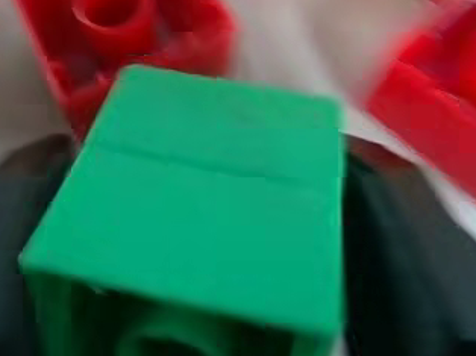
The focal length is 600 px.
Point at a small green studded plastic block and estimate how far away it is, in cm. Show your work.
Pixel: (191, 255)
Edge pixels: (32, 234), (343, 295)
Size in pixels = sqrt((343 - 32)^2 + (295 - 234)^2) = 317 px
Physical size ≈ 3.3 cm
Distance = focal length * physical size / size in pixels = 600 * 3.3 / 317 = 6.2 cm
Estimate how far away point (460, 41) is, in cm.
10.2
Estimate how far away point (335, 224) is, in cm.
6.5
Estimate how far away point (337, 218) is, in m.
0.066
